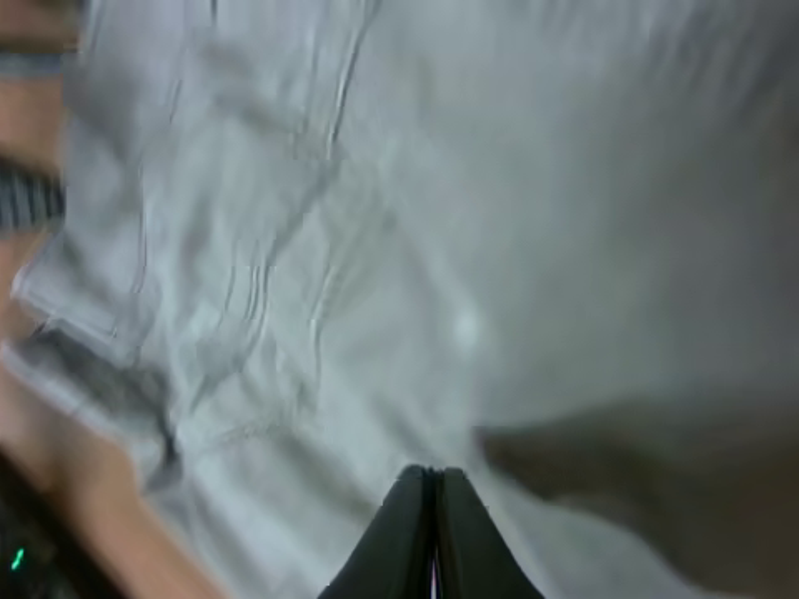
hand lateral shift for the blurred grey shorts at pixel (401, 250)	Left: 0.7 centimetres
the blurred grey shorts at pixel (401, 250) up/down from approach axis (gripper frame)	Up: 2.7 centimetres
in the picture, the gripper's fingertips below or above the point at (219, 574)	Above
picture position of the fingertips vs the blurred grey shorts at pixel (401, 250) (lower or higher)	Lower
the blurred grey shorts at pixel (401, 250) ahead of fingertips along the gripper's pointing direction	5.1 centimetres
